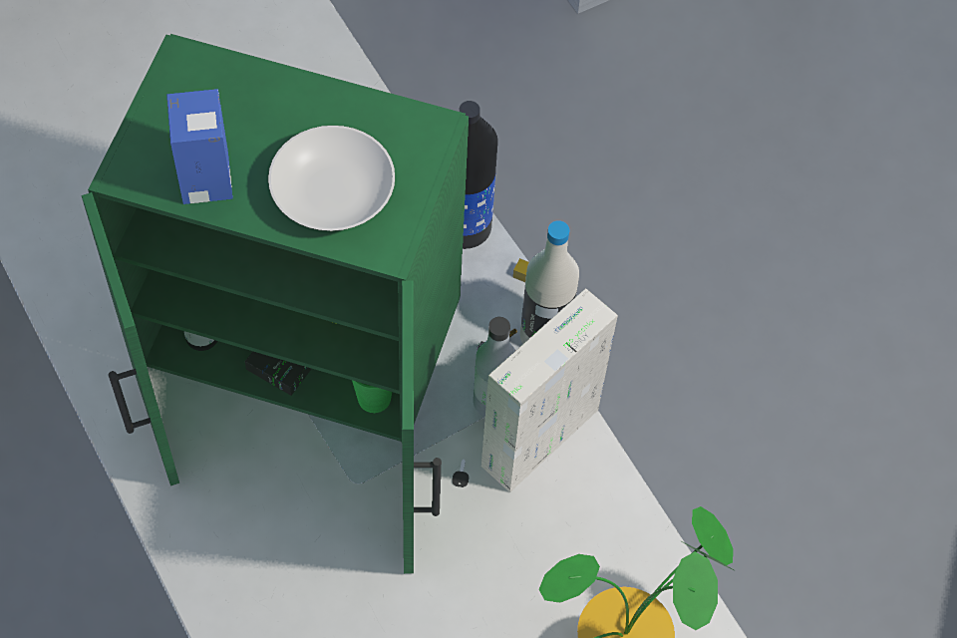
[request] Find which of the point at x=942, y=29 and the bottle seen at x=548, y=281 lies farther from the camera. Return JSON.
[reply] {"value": "point at x=942, y=29"}
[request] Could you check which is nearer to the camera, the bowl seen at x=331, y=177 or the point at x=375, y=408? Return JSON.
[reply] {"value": "bowl seen at x=331, y=177"}
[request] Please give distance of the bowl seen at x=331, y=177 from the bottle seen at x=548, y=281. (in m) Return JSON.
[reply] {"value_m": 0.40}
